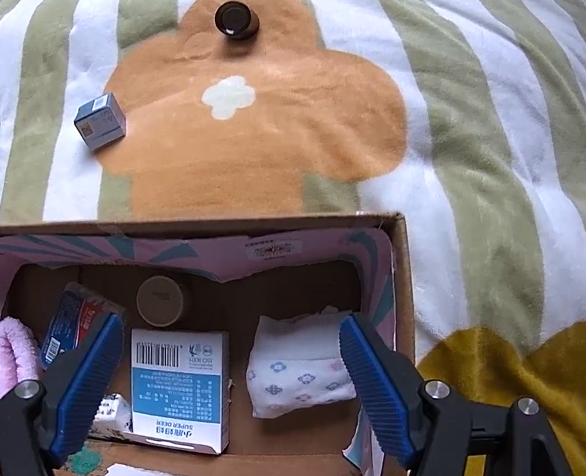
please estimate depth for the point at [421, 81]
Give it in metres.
Around 0.258 metres.
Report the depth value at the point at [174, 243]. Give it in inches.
Around 6.5 inches.
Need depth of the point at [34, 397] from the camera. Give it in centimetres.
Around 6.0 centimetres.
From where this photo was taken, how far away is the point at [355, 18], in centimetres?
Around 27.8 centimetres.
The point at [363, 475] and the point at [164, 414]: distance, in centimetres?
Around 13.3 centimetres.
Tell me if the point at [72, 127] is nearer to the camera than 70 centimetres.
Yes.
